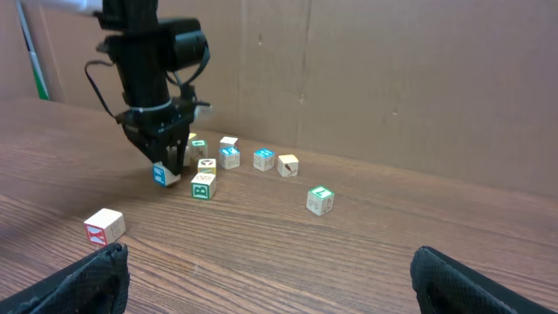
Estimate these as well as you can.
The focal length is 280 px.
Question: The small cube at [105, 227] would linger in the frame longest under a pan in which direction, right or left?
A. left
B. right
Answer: A.

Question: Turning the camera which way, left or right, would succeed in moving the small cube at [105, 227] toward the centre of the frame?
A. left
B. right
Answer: A.

